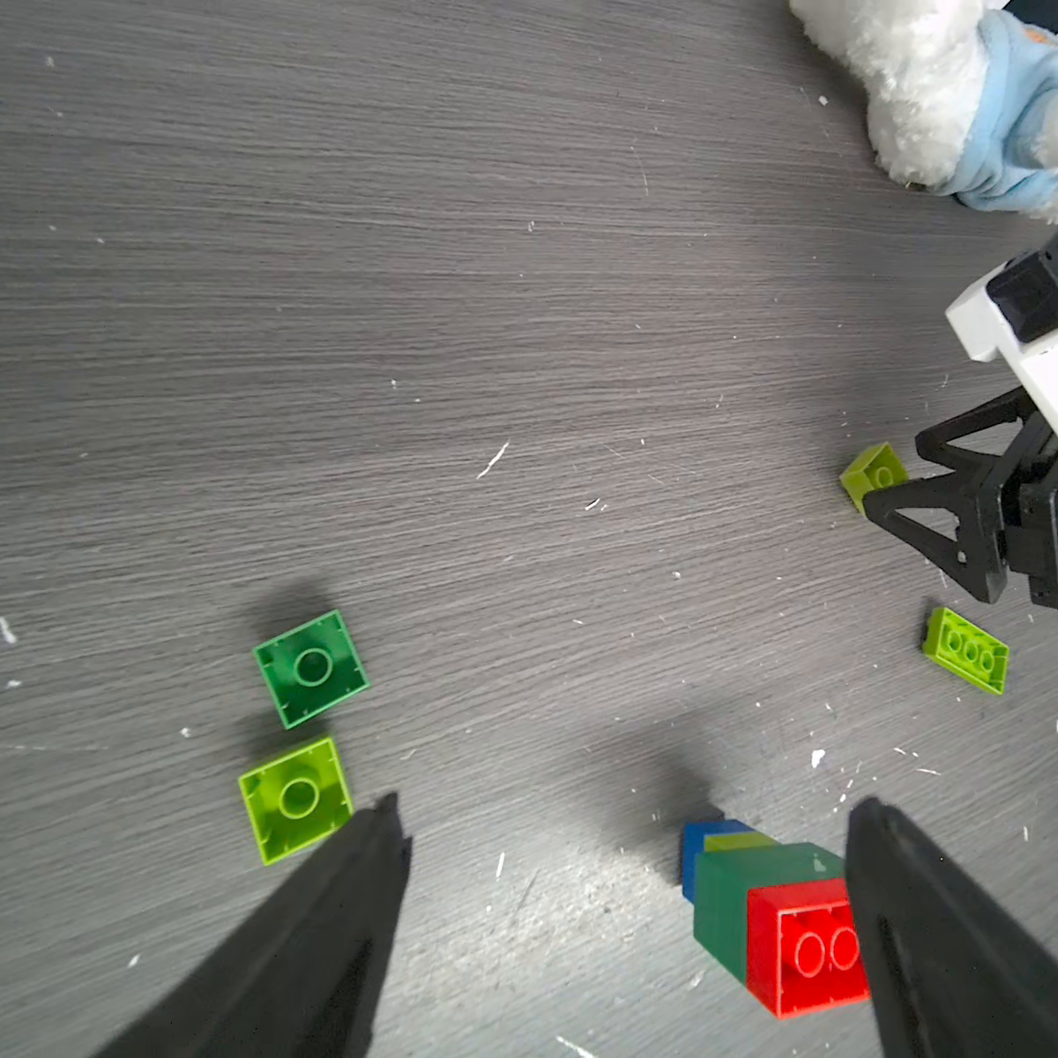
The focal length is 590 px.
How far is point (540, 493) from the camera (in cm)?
29.8
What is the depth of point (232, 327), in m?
0.254
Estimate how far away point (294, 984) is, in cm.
7.1
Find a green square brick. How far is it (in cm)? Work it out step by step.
Pixel: (736, 872)
Edges: (700, 942), (790, 845)
Size in pixels = √((790 - 700)² + (942 - 845)²) = 132 px
Physical size ≈ 5.2 cm
Distance = focal length · physical size / size in pixels = 590 · 5.2 / 132 = 23.2 cm
